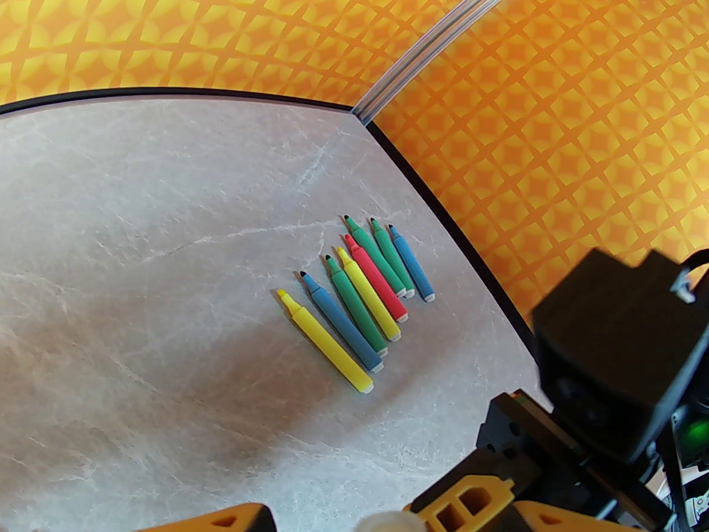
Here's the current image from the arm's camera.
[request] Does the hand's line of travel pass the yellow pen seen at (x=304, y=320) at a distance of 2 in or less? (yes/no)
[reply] no
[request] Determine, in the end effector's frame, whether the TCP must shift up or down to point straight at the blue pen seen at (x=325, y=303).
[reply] down
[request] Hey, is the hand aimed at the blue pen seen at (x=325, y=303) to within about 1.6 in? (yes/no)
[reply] no
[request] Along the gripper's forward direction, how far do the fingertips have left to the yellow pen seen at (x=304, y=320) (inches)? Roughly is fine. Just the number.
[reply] 10
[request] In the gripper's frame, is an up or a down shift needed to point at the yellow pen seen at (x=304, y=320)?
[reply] down
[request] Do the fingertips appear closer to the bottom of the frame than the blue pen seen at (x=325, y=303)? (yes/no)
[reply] yes
